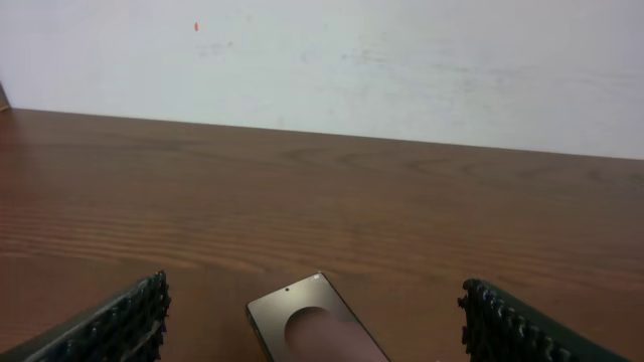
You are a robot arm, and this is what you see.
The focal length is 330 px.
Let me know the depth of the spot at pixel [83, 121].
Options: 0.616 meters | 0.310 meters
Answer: 0.616 meters
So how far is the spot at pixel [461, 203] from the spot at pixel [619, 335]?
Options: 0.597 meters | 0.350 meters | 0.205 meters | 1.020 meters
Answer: 0.205 meters
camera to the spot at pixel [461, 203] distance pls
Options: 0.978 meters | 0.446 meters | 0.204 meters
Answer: 0.446 meters
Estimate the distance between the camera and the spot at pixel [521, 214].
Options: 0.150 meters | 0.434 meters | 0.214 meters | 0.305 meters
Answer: 0.434 meters
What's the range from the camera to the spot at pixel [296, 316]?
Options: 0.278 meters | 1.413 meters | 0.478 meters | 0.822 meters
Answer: 0.278 meters
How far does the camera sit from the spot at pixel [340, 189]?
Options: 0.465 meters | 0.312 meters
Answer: 0.465 meters
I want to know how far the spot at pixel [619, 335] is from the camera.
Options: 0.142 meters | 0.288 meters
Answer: 0.288 meters
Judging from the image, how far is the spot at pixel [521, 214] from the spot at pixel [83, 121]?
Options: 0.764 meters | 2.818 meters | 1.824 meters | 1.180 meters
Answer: 0.764 meters
